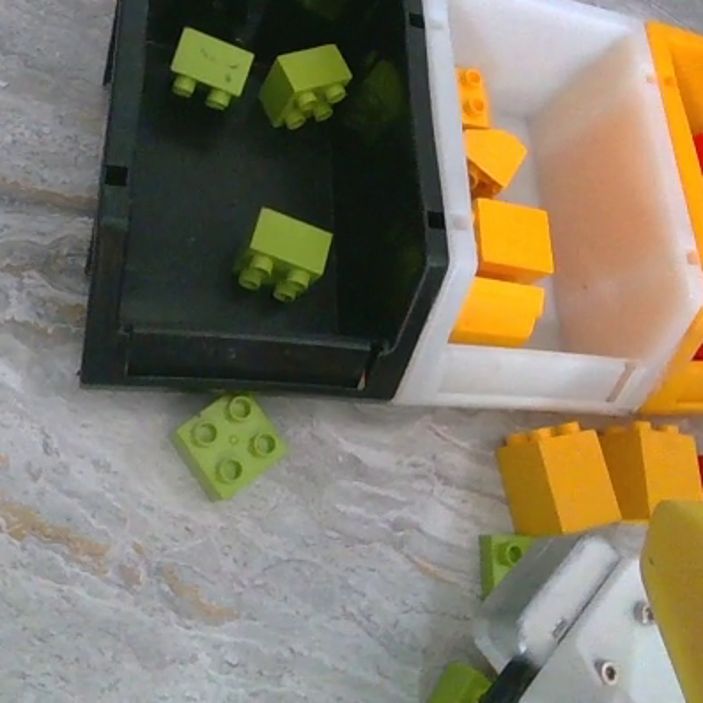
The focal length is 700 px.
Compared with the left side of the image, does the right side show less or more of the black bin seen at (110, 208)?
less
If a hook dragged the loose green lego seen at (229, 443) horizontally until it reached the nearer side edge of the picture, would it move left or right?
left
